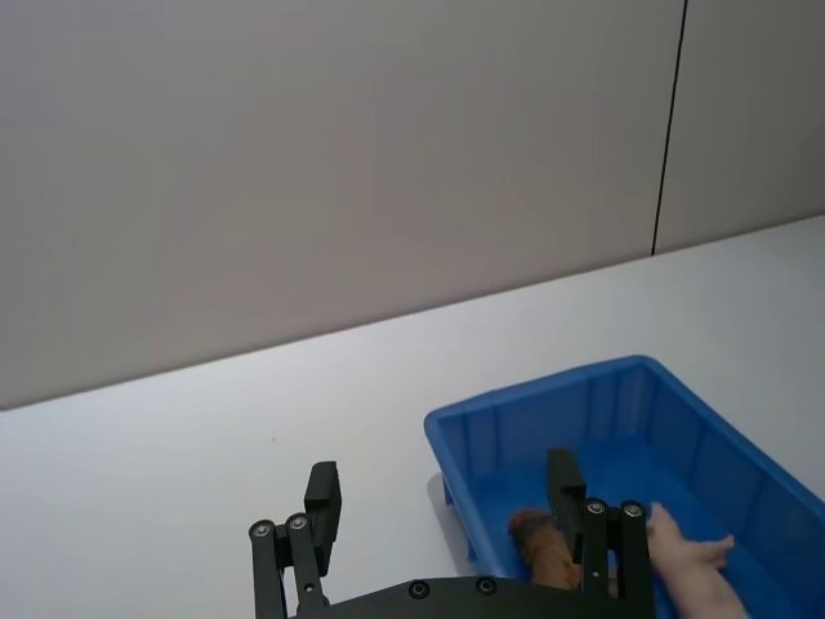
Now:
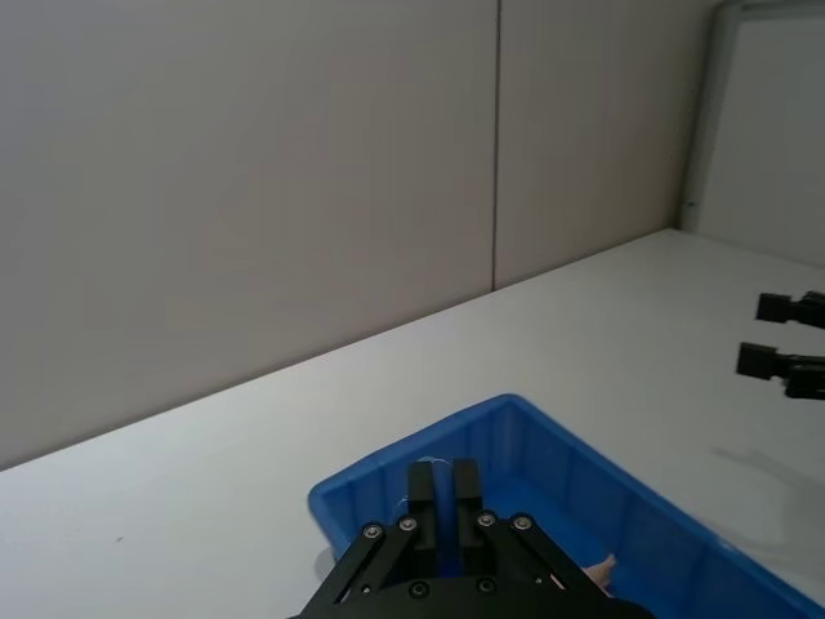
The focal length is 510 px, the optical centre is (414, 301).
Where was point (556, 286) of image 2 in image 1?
[725, 257]
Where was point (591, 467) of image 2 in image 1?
[721, 441]
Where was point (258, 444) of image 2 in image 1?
[393, 375]
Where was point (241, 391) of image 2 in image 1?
[385, 328]
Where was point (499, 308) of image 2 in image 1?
[653, 275]
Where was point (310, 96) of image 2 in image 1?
[467, 46]
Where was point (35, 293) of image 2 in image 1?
[227, 225]
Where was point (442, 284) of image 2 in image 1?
[592, 245]
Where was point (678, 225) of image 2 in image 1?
out of view
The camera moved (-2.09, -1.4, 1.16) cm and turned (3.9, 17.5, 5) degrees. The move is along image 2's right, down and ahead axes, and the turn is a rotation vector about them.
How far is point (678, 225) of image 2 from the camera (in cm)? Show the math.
Same point in image 1: out of view, so can't triangulate
Depth by eye ≈ 90.8 cm
